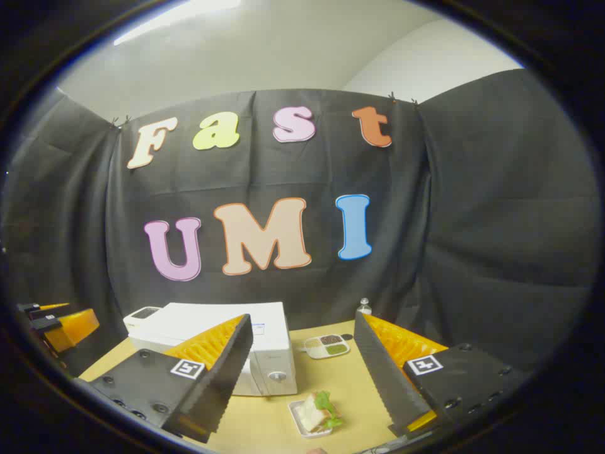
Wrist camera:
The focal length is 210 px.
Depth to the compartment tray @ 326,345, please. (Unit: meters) Roughly 0.663 meters from the viewpoint.
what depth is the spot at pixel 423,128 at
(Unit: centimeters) Roughly 92.7 centimeters.
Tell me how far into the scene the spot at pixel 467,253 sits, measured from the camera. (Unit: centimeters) I'd estimate 64.4 centimeters.
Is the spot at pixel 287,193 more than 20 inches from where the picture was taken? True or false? True.
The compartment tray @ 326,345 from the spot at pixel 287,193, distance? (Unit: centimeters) Around 72.0 centimeters.
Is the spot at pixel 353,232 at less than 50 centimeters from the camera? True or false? False.
